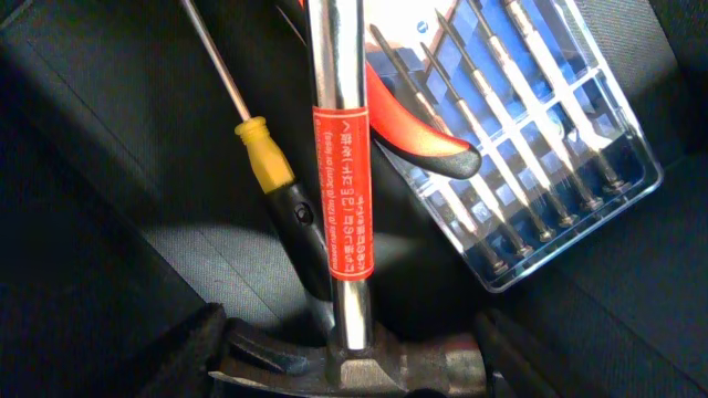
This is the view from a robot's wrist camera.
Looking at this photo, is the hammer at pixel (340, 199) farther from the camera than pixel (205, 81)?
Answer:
No.
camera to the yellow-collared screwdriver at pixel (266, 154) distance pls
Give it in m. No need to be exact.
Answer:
0.11 m.
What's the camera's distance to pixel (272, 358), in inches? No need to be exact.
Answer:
4 in.
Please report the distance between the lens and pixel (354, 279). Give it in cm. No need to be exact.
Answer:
8 cm.
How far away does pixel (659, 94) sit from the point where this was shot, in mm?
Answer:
123 mm.
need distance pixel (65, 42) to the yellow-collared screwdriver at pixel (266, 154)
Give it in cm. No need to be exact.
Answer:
7 cm.
